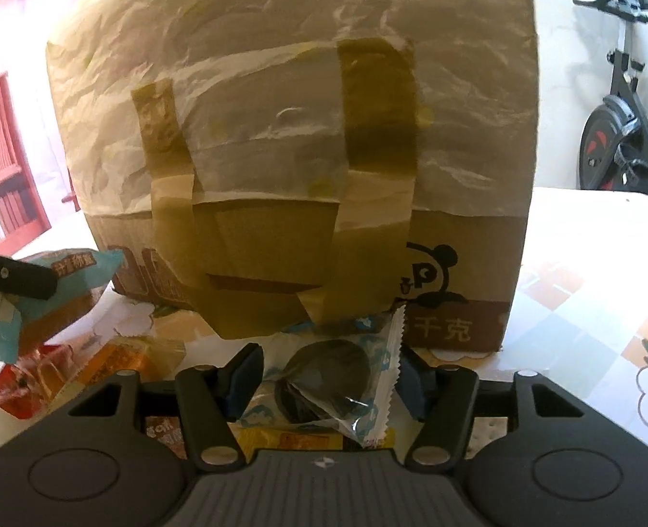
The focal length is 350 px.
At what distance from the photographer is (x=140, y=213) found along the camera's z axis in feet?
0.658

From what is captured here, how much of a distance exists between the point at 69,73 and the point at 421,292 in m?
0.246

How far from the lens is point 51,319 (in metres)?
0.164

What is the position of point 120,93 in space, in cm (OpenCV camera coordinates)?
(-11.0, -9.2, 15.7)

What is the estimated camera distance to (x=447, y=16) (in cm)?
10.1

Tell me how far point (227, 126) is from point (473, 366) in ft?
0.553

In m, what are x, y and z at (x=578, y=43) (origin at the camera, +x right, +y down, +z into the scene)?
(1.074, -0.930, 1.019)

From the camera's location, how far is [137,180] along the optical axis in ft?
0.607

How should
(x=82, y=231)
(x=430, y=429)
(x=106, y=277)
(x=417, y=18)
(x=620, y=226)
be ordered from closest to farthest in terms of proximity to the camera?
(x=430, y=429), (x=417, y=18), (x=106, y=277), (x=620, y=226), (x=82, y=231)

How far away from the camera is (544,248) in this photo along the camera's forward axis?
0.255 m

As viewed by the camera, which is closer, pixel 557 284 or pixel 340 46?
pixel 340 46

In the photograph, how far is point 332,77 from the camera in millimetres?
125

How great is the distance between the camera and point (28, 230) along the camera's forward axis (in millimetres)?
765

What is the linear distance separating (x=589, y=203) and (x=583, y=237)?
0.100 metres

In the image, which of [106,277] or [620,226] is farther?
[620,226]

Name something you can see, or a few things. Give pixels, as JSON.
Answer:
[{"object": "exercise bike", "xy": [626, 123]}, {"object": "clear snack packet", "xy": [328, 383]}]

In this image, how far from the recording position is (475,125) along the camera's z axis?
4.70 inches

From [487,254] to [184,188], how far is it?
0.148 m
